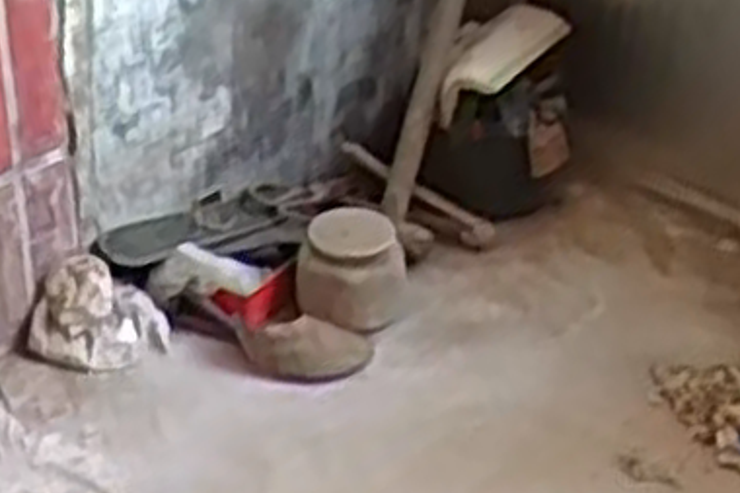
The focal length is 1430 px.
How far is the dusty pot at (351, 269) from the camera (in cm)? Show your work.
Opposite edges: (351, 206), (351, 331)
Physical size ≈ 14.9 cm
Size in the image = 331 - 206 = 125 px
Distance from the camera = focal length × physical size / size in the image = 1430 × 14.9 / 125 = 170.5 cm
